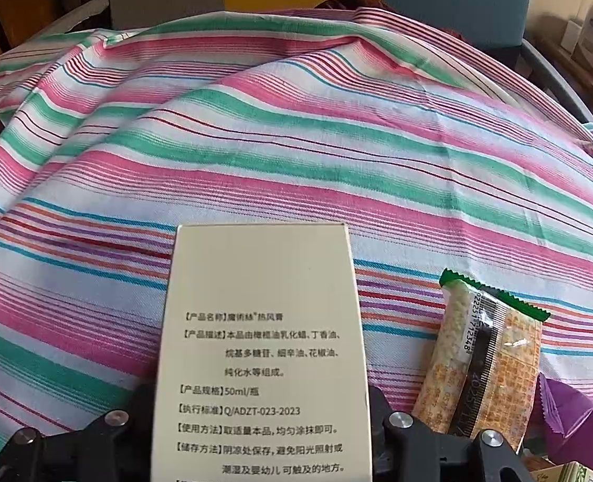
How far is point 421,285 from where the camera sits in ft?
0.463

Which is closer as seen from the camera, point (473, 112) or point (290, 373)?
point (290, 373)

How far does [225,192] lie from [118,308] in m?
0.076

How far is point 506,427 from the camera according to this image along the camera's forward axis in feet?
0.281

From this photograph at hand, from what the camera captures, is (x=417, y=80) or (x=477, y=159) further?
(x=417, y=80)

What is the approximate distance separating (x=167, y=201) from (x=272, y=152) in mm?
65

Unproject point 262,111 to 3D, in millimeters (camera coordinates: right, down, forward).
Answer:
(-20, -85, 199)

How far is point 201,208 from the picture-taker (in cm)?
15.2

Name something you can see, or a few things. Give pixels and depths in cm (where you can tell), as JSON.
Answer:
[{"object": "pale printed carton", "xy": [261, 378], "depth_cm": 6.6}, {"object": "purple packet", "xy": [573, 409]}, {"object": "green-edged snack bar", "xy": [489, 357], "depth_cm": 10.2}]

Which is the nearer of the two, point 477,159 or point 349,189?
point 349,189

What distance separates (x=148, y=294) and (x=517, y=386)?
15.7 centimetres

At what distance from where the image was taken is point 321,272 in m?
0.083

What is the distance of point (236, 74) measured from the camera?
19.7 centimetres

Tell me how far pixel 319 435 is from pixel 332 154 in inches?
6.06

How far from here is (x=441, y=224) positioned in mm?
163

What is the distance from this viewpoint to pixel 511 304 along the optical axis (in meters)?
0.117

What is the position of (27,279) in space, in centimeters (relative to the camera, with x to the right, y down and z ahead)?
(-13.3, 1.6, 11.8)

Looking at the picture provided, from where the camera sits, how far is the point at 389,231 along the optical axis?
156 millimetres
